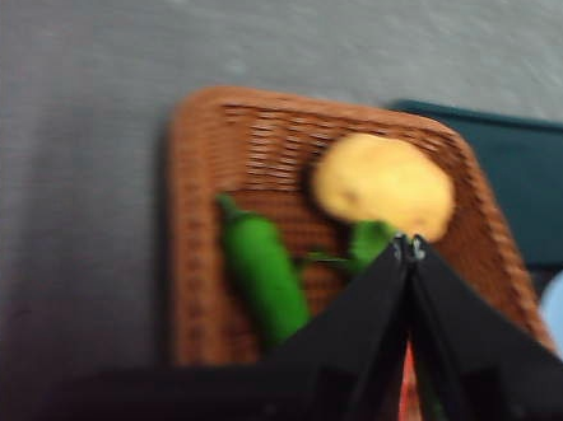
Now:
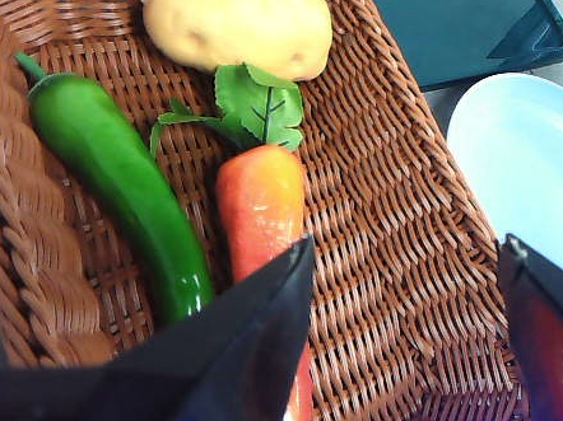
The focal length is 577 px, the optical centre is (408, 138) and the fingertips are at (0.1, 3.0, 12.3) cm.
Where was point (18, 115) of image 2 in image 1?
[215, 237]
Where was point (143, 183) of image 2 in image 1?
[288, 306]
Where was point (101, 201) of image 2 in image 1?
[254, 316]
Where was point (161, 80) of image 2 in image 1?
[310, 229]
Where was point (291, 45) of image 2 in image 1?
[417, 211]
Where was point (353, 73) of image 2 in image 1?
[467, 242]
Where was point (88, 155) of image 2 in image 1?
[257, 275]
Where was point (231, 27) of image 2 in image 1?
[375, 193]
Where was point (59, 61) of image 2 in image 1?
[241, 204]
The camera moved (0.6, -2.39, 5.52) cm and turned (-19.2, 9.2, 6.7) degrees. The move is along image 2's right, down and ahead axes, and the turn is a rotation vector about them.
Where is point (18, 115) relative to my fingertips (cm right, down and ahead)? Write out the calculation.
Same point in image 1: (215, 237)
Lens distortion: small
Corrected for the turn = (215, 237) rotated by (19.2, -9.2, -6.7) degrees = (109, 71)
Parallax in x = 109 − 18 = 91 px
Pixels from centre = 109 − 408 = -299 px
Depth = (focal length × move right − pixels from centre × move ahead) / parallax = (577 × 0.6 − (-299) × 5.52) / 91 = (346.2 − (-1650.48)) / 91 = 1996.68 / 91 = 21.9 cm
Right of the camera = (x − centre x) × depth / focal length = (18 − 408) × 21.9 / 577 = -14.8 cm
Down from the camera = (y − centre y) × depth / focal length = (115 − 138) × 21.9 / 577 = -0.9 cm
From the fingertips = (right, down, depth) − fingertips = (-14.8, -0.9, 21.9) − (0.1, 3.0, 12.3) = (-14.9, -3.9, 9.6) cm
Would closing now pinch that exact spot? no
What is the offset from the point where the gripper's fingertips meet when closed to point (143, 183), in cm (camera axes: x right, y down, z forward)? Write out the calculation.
Same point in image 1: (288, 306)
Lens distortion: small
Corrected for the turn = (288, 306) rotated by (19.2, -9.2, -6.7) degrees = (204, 129)
Parallax in x = 204 − 143 = 61 px
Pixels from centre = 204 − 408 = -204 px
Depth = (focal length × move right − pixels from centre × move ahead) / parallax = (577 × 0.6 − (-204) × 5.52) / 61 = (346.2 − (-1126.08)) / 61 = 1472.28 / 61 = 24.1 cm
Right of the camera = (x − centre x) × depth / focal length = (143 − 408) × 24.1 / 577 = -11.1 cm
Down from the camera = (y − centre y) × depth / focal length = (183 − 138) × 24.1 / 577 = 1.9 cm
From the fingertips = (right, down, depth) − fingertips = (-11.1, 1.9, 24.1) − (0.1, 3.0, 12.3) = (-11.2, -1.1, 11.8) cm
Would closing now pinch that exact spot? no
